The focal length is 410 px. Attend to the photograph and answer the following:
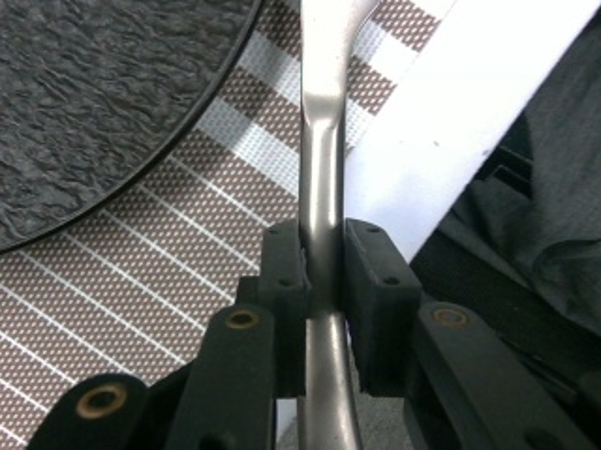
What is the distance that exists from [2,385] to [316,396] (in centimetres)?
10.5

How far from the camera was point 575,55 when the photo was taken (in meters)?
0.184

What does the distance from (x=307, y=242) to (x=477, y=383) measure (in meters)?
0.050

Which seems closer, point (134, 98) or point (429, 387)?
point (429, 387)

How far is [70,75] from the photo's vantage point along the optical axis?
107 millimetres

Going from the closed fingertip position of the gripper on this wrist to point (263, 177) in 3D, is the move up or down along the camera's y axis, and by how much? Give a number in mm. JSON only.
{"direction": "up", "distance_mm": 22}

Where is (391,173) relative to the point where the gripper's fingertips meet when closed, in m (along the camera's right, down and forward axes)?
(0.023, -0.024, 0.015)

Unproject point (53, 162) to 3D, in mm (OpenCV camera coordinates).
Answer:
(-65, -17, 104)

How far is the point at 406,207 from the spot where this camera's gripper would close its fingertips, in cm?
3.4

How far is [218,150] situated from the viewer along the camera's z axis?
12.4 cm

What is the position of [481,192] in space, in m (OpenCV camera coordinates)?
(0.100, -0.018, 0.228)

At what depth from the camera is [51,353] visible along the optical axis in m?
0.126

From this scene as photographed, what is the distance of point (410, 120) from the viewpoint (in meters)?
0.127

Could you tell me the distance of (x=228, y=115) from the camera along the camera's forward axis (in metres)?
0.124

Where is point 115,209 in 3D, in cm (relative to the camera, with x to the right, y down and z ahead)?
(-5.7, -0.5, 12.4)

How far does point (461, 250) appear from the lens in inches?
10.41

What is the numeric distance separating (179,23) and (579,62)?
17.6 centimetres

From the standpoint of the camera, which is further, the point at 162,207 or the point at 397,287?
the point at 162,207

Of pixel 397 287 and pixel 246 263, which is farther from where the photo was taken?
pixel 246 263

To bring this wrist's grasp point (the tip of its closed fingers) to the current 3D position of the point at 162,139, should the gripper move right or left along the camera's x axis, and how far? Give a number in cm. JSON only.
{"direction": "left", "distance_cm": 4.0}

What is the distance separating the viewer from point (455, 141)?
129 mm

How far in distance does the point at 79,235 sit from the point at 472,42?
0.135 m

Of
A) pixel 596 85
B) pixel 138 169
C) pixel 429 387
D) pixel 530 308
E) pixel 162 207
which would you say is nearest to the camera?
pixel 429 387

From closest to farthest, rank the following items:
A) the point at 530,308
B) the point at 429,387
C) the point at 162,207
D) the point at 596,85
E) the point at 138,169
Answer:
the point at 429,387, the point at 138,169, the point at 162,207, the point at 596,85, the point at 530,308

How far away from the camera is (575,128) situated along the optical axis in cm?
18.9

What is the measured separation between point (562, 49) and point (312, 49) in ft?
0.282

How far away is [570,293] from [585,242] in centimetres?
4.3
